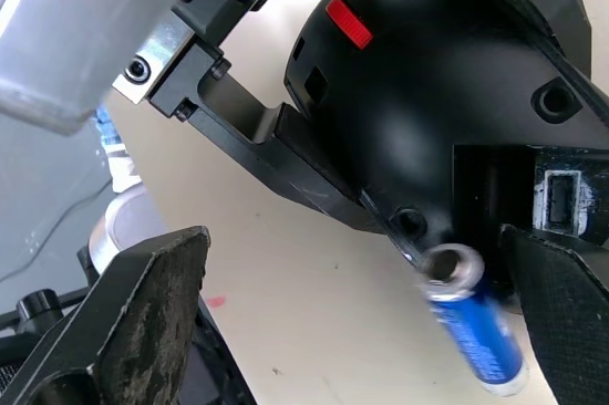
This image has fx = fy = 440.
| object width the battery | 12 millimeters |
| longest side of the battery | 39 millimeters |
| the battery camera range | 95 millimeters |
